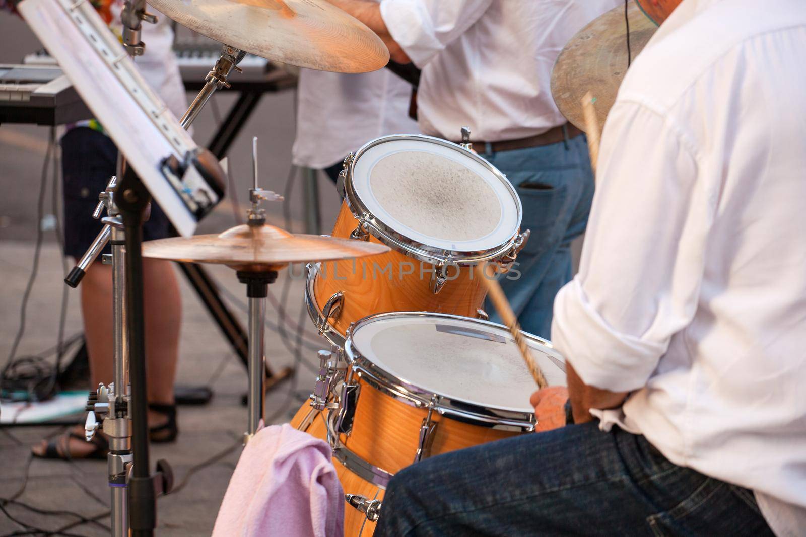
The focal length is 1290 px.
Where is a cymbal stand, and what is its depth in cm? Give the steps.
Pixel: (258, 307)
Edges: (246, 442), (256, 138)
Span in the image = √((256 − 246)² + (442 − 138)²) = 304 px
Actual span ≈ 48.1 cm
Depth = focal length × actual span ÷ span in the image = 1290 × 48.1 ÷ 304 = 204.1 cm
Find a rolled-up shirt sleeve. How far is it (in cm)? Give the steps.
Pixel: (636, 251)
Edges: (607, 389), (663, 116)
Span in the image = √((663 − 607)² + (389 − 116)²) = 279 px
Actual span ≈ 35.5 cm
Depth = focal length × actual span ÷ span in the image = 1290 × 35.5 ÷ 279 = 164.1 cm
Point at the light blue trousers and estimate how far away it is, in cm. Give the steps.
Pixel: (548, 224)
Edges: (530, 331), (554, 143)
Span in the image = √((554 − 530)² + (331 − 143)²) = 190 px
Actual span ≈ 39.7 cm
Depth = focal length × actual span ÷ span in the image = 1290 × 39.7 ÷ 190 = 269.5 cm
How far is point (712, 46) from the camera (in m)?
1.63
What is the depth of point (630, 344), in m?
1.64
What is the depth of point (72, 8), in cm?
163.3
